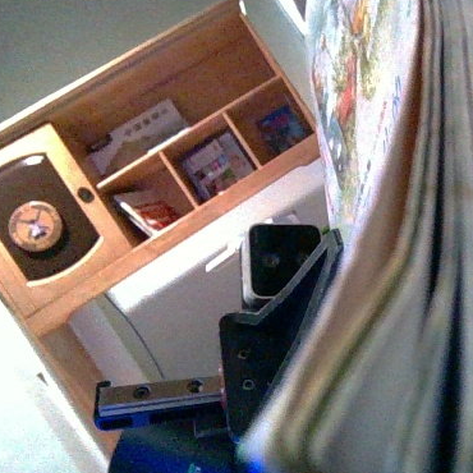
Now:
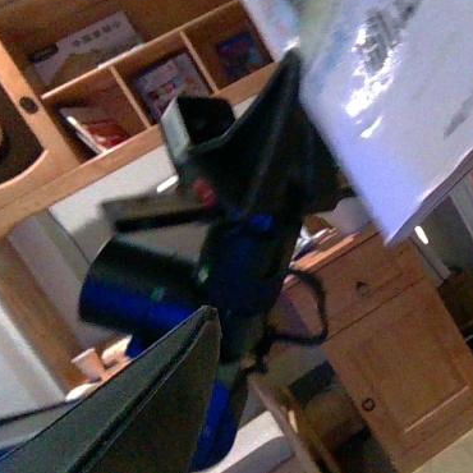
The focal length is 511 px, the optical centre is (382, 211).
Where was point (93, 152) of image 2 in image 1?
[145, 235]
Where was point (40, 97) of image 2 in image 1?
[95, 187]
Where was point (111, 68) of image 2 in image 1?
[160, 153]
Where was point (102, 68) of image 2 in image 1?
[152, 154]
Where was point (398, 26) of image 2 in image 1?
moved
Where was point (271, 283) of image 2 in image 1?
moved
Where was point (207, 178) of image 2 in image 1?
[240, 344]
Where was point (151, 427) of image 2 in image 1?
on the gripper
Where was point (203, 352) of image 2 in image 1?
on the gripper
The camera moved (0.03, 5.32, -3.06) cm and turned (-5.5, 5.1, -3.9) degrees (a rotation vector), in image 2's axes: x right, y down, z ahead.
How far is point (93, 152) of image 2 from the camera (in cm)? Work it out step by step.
Match in image 1: (145, 235)
Lens distortion: small
Without the rotation = (145, 235) rotated by (5.5, -5.1, 3.9) degrees = (87, 167)
Disparity in y = 167 - 152 = 15 px
Pixels from centre = 167 - 211 = -44 px
Depth = (focal length * move down - pixels from centre * move ahead) / disparity = (511 * 5.32 - (-44) * (-3.06)) / 15 = (2718.52 - 134.64) / 15 = 2583.88 / 15 = 172.3 cm
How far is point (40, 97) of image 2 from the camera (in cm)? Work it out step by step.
Match in image 1: (95, 187)
Lens distortion: too large to triangulate
Estimated depth ~ 161.4 cm
